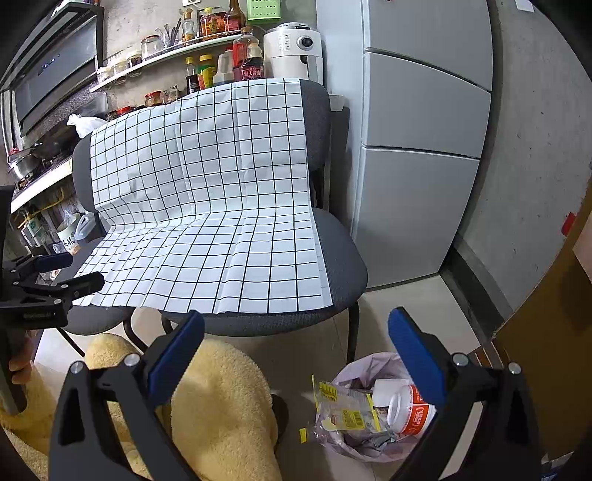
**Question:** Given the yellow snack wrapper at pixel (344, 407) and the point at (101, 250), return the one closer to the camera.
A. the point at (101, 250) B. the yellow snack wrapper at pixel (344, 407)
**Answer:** B

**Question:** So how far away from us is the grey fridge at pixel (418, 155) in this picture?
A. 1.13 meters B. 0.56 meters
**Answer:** B

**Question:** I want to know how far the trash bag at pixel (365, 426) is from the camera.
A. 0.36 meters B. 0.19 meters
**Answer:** A

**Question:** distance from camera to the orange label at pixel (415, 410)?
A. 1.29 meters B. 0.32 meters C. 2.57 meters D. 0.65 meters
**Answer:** B

